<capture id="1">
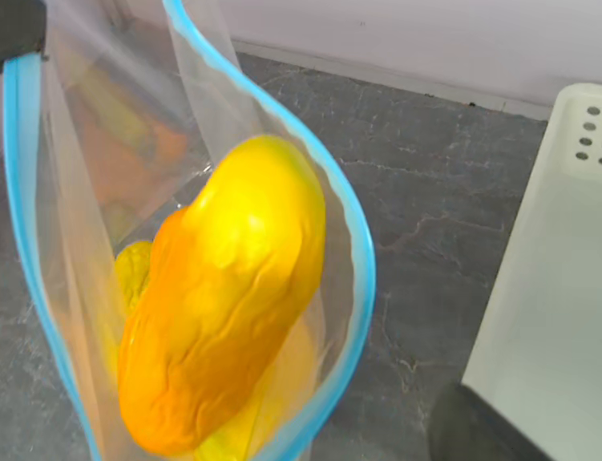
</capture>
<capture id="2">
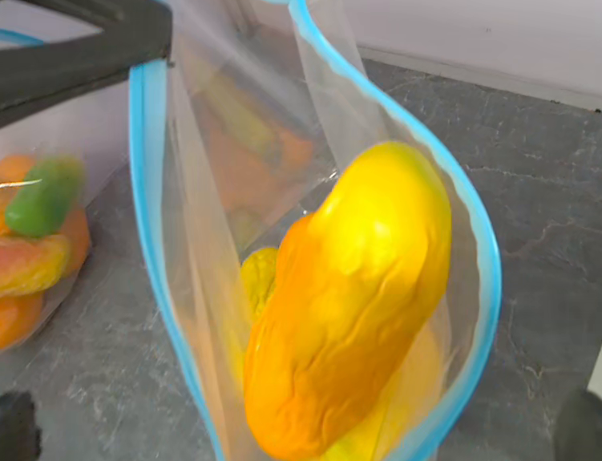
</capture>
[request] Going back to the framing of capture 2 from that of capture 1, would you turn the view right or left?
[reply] left
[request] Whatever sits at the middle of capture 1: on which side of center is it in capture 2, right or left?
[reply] right
